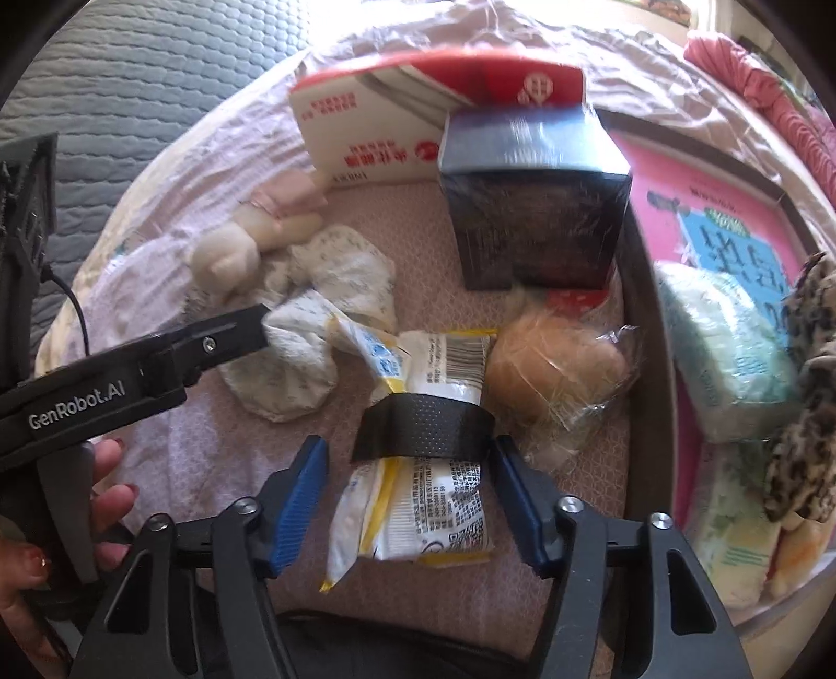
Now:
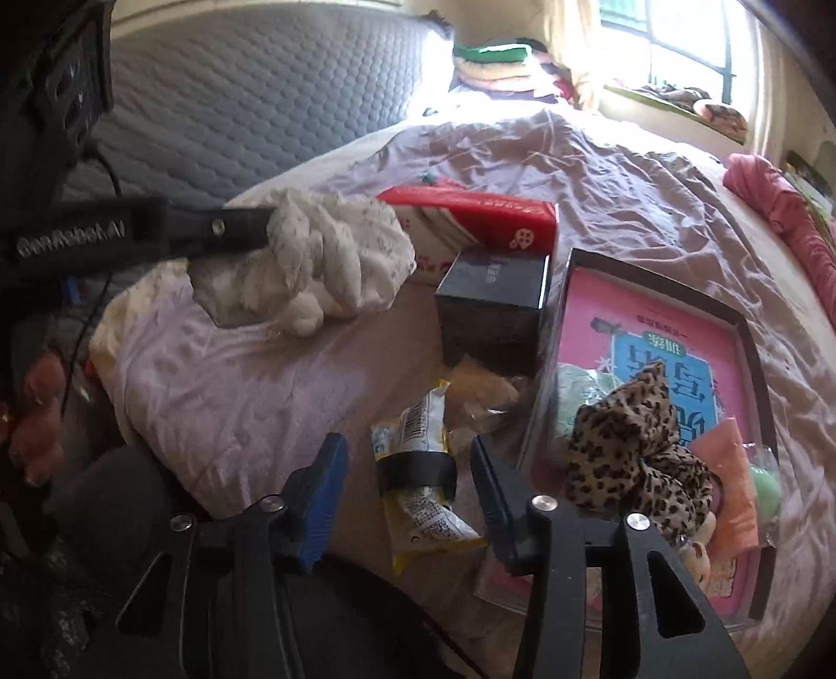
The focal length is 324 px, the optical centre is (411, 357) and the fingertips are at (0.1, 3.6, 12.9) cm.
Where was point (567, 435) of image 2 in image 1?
[748, 397]
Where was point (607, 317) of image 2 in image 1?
[660, 191]
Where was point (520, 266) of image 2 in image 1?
[555, 119]
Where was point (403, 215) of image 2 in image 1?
[343, 91]
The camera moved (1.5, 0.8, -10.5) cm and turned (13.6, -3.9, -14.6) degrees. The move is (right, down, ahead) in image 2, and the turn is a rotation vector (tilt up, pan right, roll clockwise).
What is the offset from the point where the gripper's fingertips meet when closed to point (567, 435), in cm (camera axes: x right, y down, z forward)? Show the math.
Same point in image 1: (748, 397)
Lens distortion: too large to triangulate
Depth by eye: about 14.7 cm
Right of the camera: about 7.9 cm
Down from the camera: about 4.0 cm
From the fingertips = (right, down, depth) - fingertips = (7.9, 4.0, 14.7) - (0.1, 3.6, 12.9) = (7.8, 0.4, 1.8) cm
Would the fingertips close on that exact spot? no
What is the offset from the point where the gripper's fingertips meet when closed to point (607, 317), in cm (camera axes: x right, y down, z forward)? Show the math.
Same point in image 1: (660, 191)
Lens distortion: too large to triangulate
Depth by eye: about 25.0 cm
Right of the camera: about 17.5 cm
Down from the camera: about -3.6 cm
From the fingertips = (right, down, depth) - fingertips = (17.5, -3.6, 25.0) - (0.1, 3.6, 12.9) = (17.4, -7.2, 12.1) cm
Would the fingertips close on that exact spot? no
